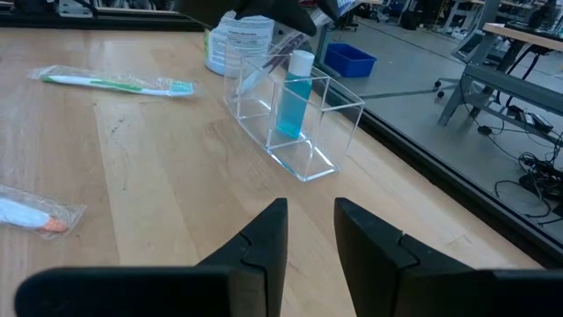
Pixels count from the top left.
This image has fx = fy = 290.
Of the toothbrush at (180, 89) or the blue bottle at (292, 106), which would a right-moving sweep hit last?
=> the blue bottle
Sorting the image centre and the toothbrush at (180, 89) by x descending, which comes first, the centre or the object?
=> the centre
